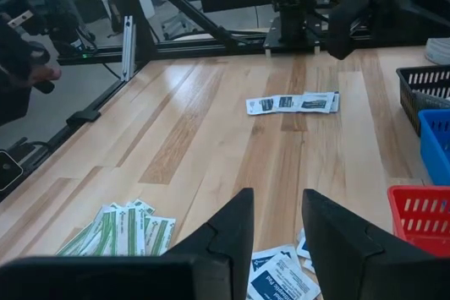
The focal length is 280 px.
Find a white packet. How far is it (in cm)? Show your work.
Pixel: (260, 106)
Opposite edges: (247, 107), (273, 104)
Apparent size = √((273 - 247)² + (107 - 104)²) = 26 px
Physical size ≈ 4.4 cm
Distance from the camera = focal length × physical size / apparent size = 280 × 4.4 / 26 = 47.4 cm
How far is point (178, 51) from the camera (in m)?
0.67
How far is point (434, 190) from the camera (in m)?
0.22
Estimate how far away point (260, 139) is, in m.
0.40
